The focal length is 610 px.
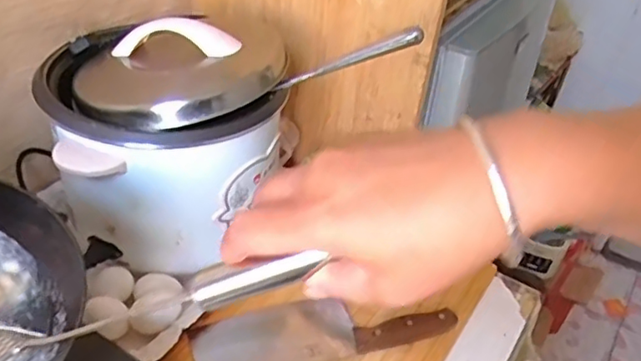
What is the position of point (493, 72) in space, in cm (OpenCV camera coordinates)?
(38.5, -23.9, 137.1)

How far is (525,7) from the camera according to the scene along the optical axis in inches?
45.32

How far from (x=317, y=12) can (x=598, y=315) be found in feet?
4.922

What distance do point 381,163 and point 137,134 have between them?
1.372 ft

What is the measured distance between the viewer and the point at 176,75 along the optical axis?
68.0 centimetres

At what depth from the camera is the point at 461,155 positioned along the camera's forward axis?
0.235 meters

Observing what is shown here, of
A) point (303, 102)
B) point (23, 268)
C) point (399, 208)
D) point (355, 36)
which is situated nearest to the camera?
point (399, 208)

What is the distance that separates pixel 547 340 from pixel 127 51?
1.566m

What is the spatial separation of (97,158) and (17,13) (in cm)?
20.4

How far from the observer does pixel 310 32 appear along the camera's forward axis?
82.4cm

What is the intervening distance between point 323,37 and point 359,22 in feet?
0.193

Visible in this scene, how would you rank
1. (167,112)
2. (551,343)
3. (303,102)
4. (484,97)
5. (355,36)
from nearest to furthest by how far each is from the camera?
(167,112) < (355,36) < (303,102) < (484,97) < (551,343)

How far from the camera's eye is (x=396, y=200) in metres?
0.232

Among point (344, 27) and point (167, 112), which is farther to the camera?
point (344, 27)

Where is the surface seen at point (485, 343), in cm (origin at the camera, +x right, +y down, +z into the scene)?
(19.2, 19.1, 71.8)

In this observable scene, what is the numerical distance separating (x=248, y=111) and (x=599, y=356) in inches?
62.88

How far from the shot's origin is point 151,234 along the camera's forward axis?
0.671 metres

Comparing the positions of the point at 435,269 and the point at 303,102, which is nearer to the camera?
the point at 435,269

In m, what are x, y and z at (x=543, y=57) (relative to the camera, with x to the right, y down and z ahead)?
(0.679, -0.376, 1.879)

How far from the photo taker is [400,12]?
0.749 meters

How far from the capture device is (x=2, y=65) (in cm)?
68.3

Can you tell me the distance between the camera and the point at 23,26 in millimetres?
688

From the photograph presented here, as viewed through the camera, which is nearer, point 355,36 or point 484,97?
point 355,36
